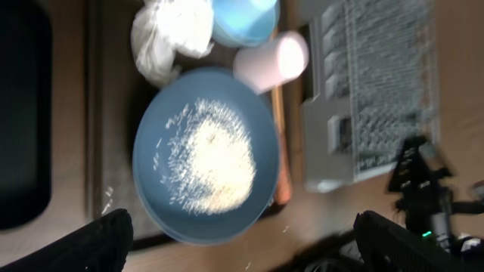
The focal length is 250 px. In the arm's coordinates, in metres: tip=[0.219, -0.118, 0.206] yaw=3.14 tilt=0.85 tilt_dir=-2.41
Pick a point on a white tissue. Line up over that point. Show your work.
White tissue: at (174, 22)
Spot straight below the gripper: (111, 178)
Offset right in the picture: about 0.049 m
Offset up in the picture: about 0.176 m
Picture right, in the arm's axes = (cos(yaw), sin(yaw)) = (cos(3.14), sin(3.14)) = (-1.000, 0.002)
Picture up, in the arm's axes = (-sin(yaw), cos(yaw)) = (-0.002, -1.000)
Move = offset right * picture right + offset up * picture up = 0.049 * (-1.000, 0.002) + 0.176 * (-0.002, -1.000) = (-0.049, -0.176) m
Target = tip + move = (0.219, -0.118) + (-0.049, -0.176) = (0.170, -0.294) m
Distance to move = sqrt((-0.049)^2 + (-0.176)^2) = 0.183 m
Lined up already (within 0.02 m)? 0.183 >= 0.02, so no
